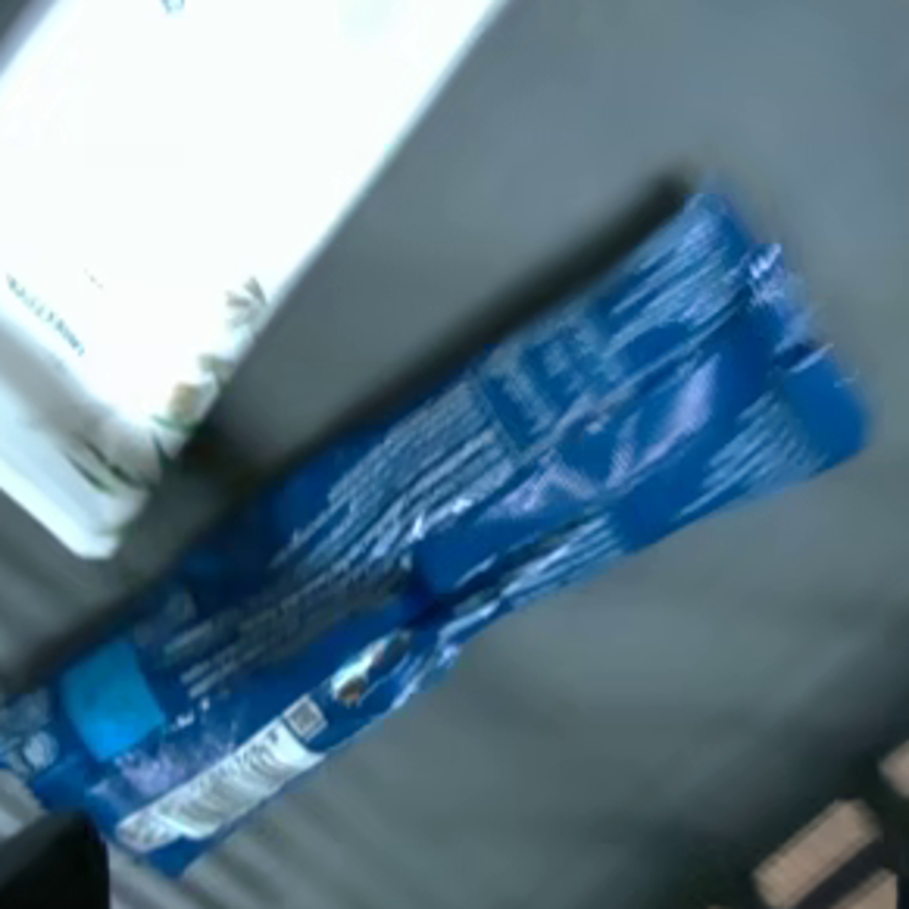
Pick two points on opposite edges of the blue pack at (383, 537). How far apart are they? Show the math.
Real span ≈ 4.8 cm
Endpoints: (325, 451), (460, 650)
Span in the image = √((460 - 325)² + (650 - 451)²) = 240 px
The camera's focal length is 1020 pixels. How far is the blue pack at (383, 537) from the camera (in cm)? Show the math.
Depth = focal length × real span / span in the image = 1020 × 4.8 / 240 = 20.4 cm
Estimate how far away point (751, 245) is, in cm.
18.4
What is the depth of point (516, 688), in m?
0.228
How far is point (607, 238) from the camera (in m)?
0.205
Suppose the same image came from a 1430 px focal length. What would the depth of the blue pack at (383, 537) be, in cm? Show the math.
Depth = focal length × real span / span in the image = 1430 × 4.8 / 240 = 28.6 cm
